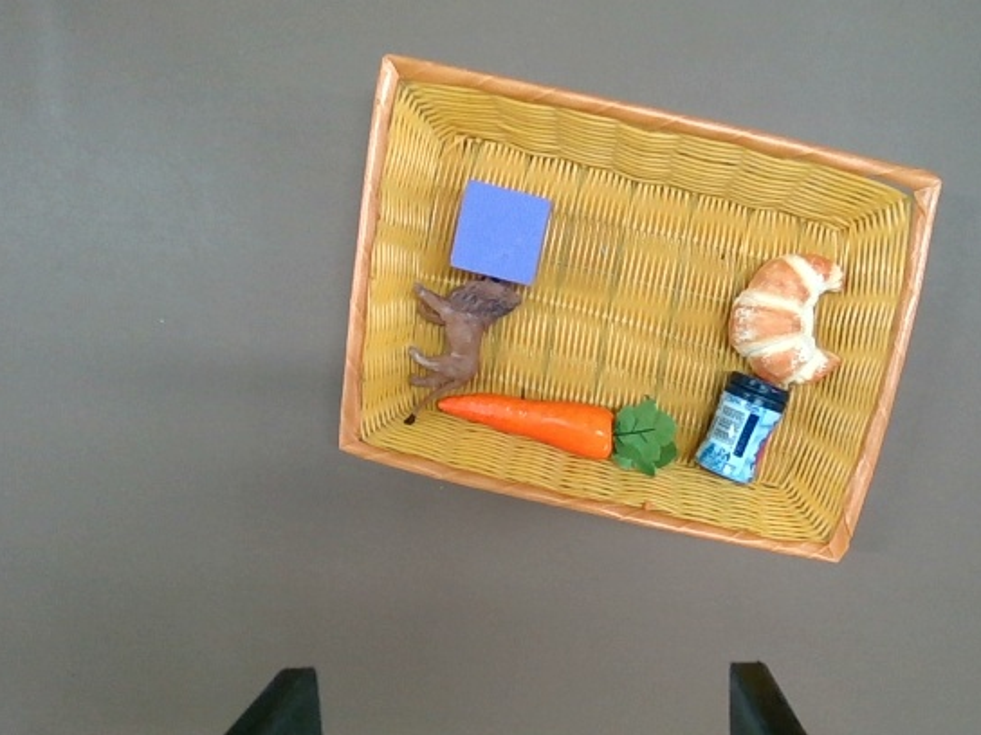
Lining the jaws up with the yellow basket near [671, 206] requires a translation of ninety millimetres right and one hundred eighty-one millimetres up.
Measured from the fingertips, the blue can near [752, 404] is three hundred ninety millimetres away.
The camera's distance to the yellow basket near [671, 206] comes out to five hundred thirty-seven millimetres.
